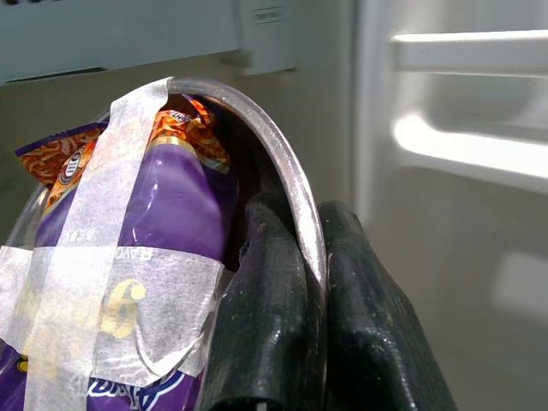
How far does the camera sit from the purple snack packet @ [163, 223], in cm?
About 10.1 cm
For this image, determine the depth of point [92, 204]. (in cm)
About 11.2 cm
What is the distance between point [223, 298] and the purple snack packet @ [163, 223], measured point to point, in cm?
About 3.9 cm
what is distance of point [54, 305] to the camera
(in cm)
About 10.3 cm
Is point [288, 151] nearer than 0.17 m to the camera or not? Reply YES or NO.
YES
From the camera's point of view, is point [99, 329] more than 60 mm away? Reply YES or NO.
YES
